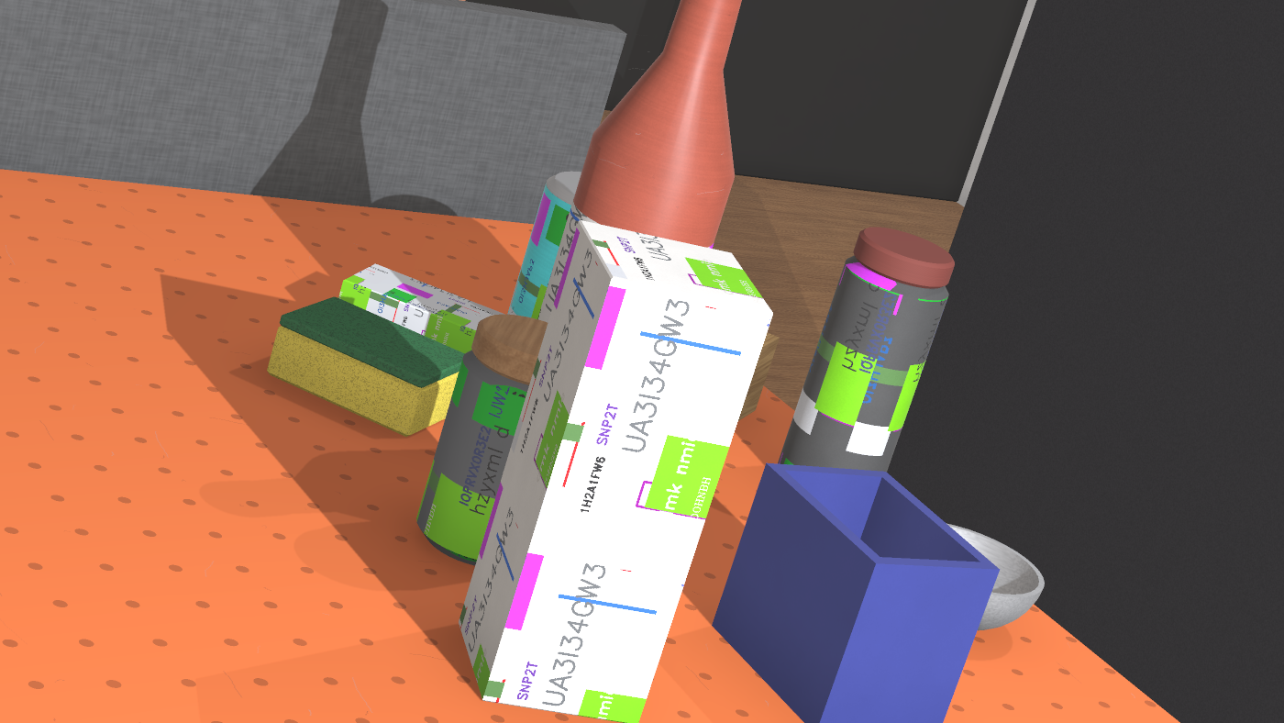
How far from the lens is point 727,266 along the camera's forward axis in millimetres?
1140

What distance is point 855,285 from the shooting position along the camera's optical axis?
1.450m

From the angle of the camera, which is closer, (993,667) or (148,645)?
(148,645)

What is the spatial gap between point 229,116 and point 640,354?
26.40 inches

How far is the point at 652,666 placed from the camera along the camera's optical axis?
1152 mm

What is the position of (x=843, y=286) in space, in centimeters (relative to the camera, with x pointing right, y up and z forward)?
(11.2, 4.1, 145.9)

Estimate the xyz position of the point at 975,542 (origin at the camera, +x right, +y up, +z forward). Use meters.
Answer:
(0.179, -0.097, 1.416)

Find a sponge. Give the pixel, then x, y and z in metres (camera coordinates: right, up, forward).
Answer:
(366, 364), at (-0.146, -0.002, 1.396)

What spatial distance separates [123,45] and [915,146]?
3262 mm

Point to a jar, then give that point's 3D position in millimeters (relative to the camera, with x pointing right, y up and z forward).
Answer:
[869,352], at (126, 5, 1451)

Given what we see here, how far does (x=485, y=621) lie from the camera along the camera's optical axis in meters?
1.160

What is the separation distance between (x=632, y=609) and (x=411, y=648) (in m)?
0.105

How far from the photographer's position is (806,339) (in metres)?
3.838

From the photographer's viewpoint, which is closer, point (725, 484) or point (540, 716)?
point (540, 716)

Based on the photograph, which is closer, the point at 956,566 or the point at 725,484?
the point at 956,566

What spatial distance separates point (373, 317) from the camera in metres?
1.447

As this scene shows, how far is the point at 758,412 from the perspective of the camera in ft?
5.239

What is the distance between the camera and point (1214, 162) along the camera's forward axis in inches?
71.98

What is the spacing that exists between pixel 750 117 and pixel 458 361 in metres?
3.181
